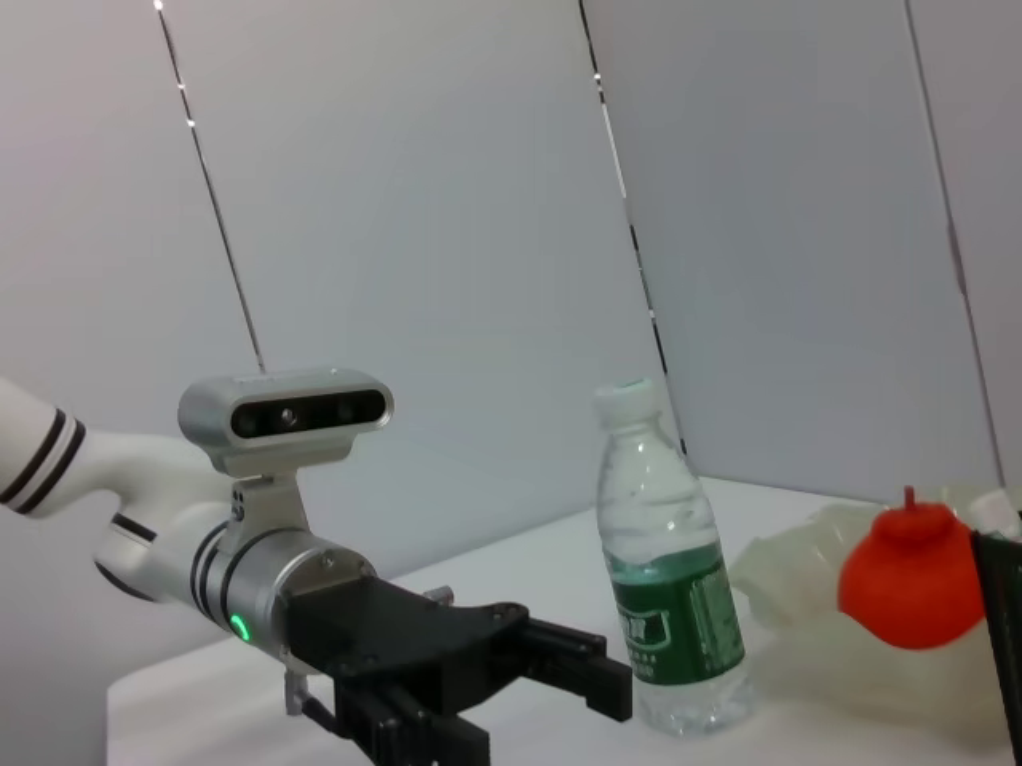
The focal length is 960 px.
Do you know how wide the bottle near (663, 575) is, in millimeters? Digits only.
60
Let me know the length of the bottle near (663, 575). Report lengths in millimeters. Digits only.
180
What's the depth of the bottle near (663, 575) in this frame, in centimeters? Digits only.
48.5
